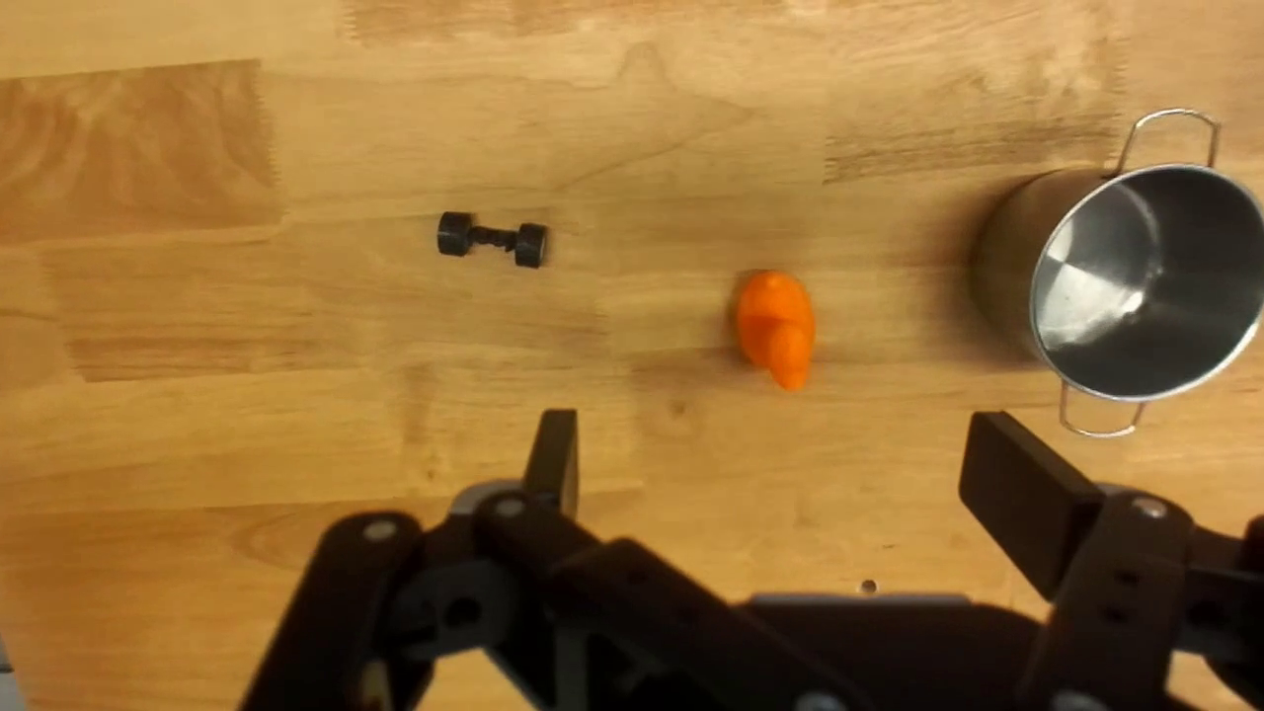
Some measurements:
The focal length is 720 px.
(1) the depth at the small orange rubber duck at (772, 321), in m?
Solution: 0.335m
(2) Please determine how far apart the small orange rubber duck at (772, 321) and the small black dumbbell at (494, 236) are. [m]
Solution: 0.140m
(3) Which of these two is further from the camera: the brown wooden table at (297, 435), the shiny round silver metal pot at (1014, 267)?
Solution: the brown wooden table
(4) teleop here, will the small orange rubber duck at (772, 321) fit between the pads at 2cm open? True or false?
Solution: false
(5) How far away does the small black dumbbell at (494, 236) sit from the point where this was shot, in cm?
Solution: 35.2cm
